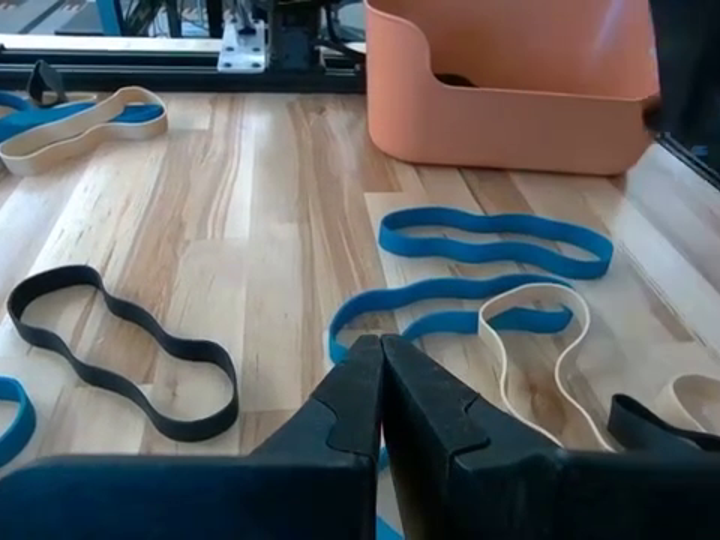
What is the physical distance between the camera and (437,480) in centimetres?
6.5

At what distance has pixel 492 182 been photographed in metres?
0.415

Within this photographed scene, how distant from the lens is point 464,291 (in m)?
0.300

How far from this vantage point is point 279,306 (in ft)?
0.939

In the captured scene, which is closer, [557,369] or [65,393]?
[65,393]

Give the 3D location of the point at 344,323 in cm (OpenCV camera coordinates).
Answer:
(-0.9, 3.0, 27.5)

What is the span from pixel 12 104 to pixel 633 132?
53.6cm

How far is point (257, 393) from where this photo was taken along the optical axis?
9.42 inches

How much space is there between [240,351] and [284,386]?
0.033 meters

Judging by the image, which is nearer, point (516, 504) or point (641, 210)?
point (516, 504)

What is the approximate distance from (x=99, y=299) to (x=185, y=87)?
12.45 inches

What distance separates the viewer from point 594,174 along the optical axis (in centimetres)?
43.3

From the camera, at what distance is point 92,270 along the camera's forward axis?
283 millimetres

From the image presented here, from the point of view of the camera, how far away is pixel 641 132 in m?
0.402

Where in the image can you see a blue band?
(494, 245)

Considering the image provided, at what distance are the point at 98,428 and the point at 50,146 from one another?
26.9 cm

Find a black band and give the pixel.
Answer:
[126,348]

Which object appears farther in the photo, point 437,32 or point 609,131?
point 437,32

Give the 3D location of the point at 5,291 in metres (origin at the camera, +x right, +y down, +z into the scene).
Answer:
(-0.210, 0.013, 0.276)
